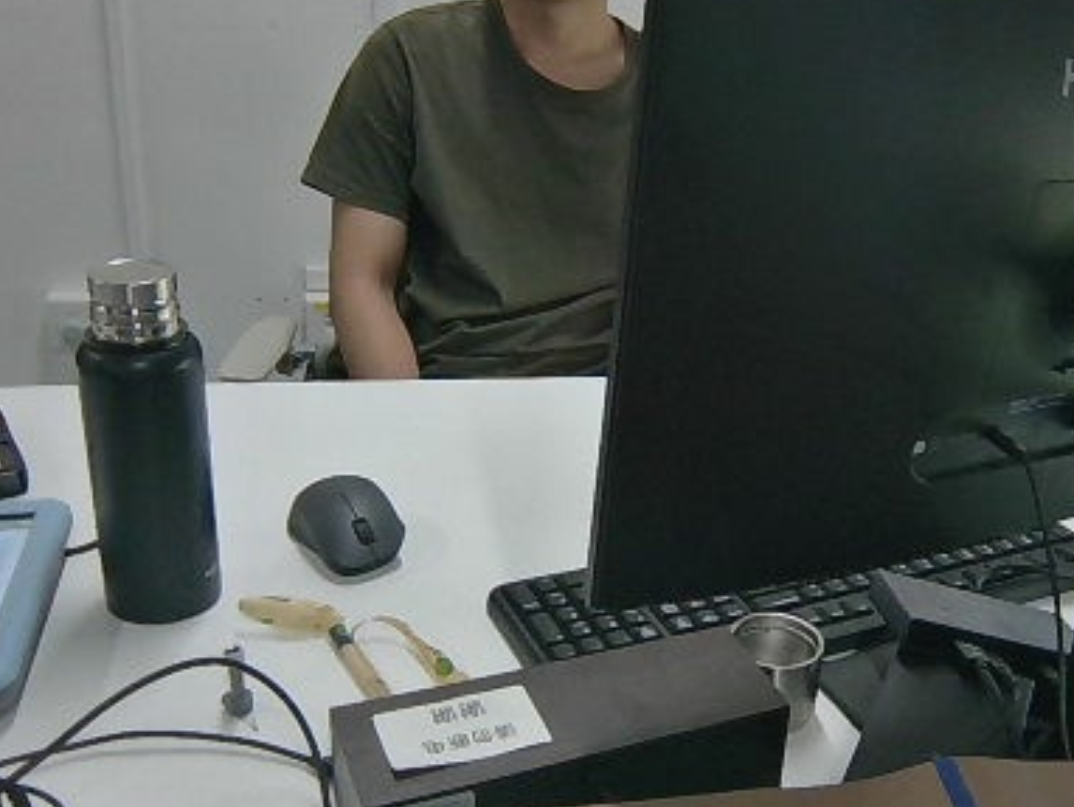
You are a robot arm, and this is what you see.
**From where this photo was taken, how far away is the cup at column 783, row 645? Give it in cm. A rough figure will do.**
79 centimetres

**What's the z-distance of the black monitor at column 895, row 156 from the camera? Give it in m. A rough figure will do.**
0.59 metres

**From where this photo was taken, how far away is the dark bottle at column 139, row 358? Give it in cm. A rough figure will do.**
76 centimetres

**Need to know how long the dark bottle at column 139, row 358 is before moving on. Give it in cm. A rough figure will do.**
23 centimetres

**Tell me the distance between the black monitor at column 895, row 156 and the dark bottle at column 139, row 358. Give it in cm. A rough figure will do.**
46 centimetres

